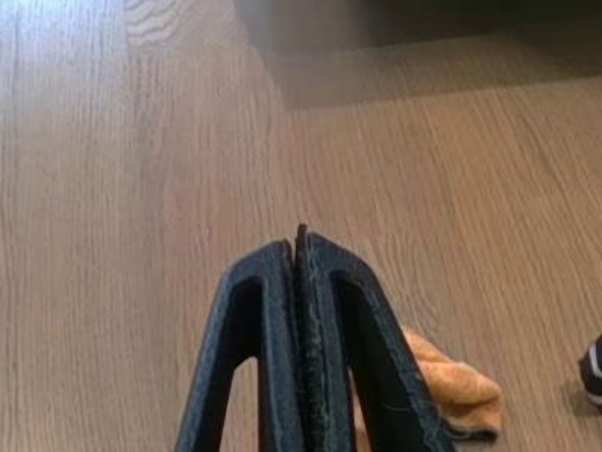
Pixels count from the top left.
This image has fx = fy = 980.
Need depth of pixel <514, 316> from the camera. Give it in m.

about 0.891 m

how far apart pixel <11, 194> and pixel <31, 285>
Give it in m.

about 0.122 m

Need depth of pixel <211, 247> from the camera. Give it in m.

about 0.931 m

camera to pixel <96, 247> distance pls
Give it in m.

about 0.929 m

Based on this photo, what's the distance between pixel <211, 247> and pixel <181, 160>? Give it in m.

about 0.125 m

From where this photo was taken, how far away is pixel <181, 160>? Give it in m.

about 1.010 m

Depth estimate for pixel <31, 285>, please. Give it in m.

about 0.896 m

